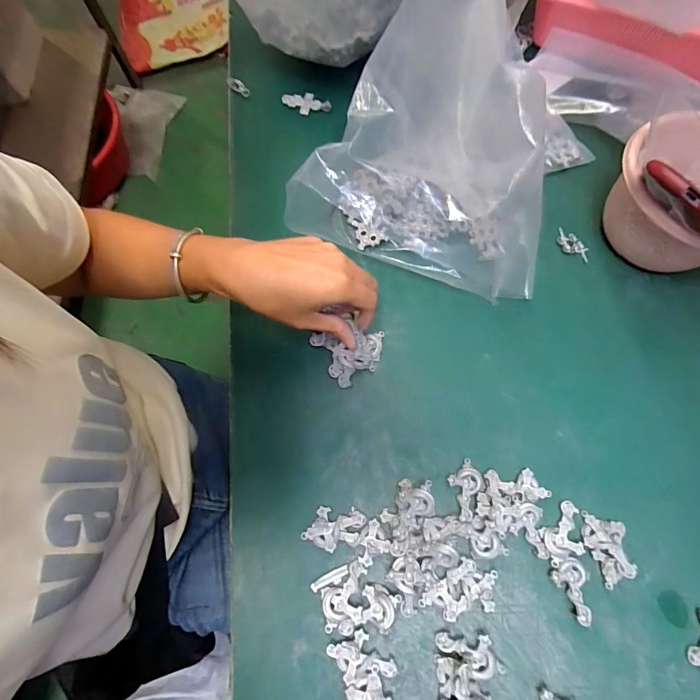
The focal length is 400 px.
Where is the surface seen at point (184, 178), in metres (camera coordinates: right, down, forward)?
(-0.556, -0.574, 1.338)

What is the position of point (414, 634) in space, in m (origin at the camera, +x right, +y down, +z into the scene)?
(0.050, 0.218, 0.306)

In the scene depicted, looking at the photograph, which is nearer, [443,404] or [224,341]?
[443,404]

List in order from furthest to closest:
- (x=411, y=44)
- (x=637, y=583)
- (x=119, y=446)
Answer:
1. (x=411, y=44)
2. (x=637, y=583)
3. (x=119, y=446)

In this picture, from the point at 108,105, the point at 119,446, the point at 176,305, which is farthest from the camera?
the point at 108,105

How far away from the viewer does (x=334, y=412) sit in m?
0.364

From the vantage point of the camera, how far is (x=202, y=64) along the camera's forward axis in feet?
5.123

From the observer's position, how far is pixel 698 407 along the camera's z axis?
14.74 inches

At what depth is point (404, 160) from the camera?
387 millimetres

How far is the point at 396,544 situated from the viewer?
1.035 ft

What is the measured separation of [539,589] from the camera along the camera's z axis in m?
0.319

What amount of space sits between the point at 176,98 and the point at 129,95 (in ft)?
0.591

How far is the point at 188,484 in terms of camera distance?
16.55 inches

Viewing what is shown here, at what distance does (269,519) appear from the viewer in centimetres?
33.4

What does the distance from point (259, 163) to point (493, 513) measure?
51.7cm

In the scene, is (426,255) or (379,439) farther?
(426,255)

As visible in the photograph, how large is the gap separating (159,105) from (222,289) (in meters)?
1.619

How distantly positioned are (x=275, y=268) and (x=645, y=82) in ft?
1.540

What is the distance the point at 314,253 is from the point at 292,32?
0.342 meters

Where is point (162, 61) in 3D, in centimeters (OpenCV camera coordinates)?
(-76.2, -117.1, 162.0)

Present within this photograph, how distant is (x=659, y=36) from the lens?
0.425 metres

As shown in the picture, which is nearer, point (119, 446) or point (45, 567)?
point (45, 567)

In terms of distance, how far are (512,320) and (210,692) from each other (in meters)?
0.680
